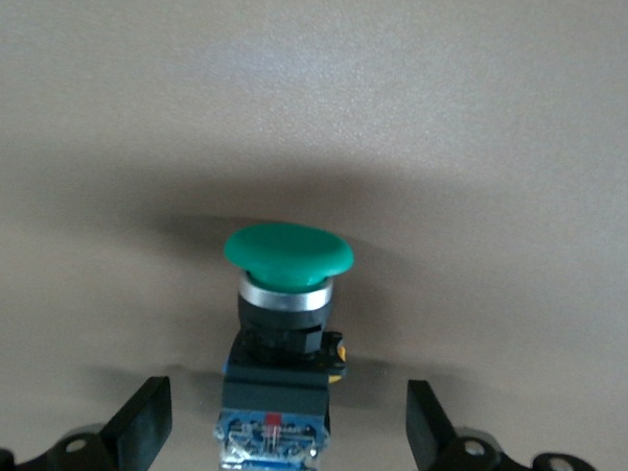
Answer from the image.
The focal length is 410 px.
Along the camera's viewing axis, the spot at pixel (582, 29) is 12.9 cm out.
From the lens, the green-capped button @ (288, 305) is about 11.5 cm away.
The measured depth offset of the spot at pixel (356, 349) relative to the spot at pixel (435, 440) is 3.9 cm.
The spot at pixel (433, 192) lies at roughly 14.0 cm from the camera.
